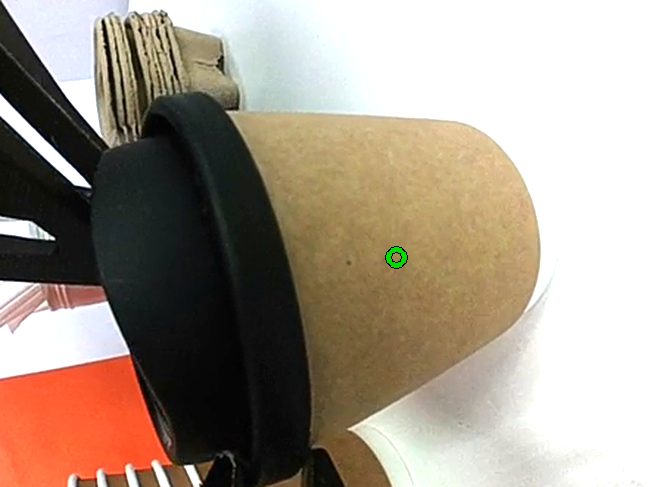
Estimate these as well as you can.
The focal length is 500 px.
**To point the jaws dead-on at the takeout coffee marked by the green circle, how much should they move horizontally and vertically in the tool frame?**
right 2.2 centimetres and up 4.1 centimetres

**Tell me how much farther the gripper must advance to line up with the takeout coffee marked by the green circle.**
1.7 centimetres

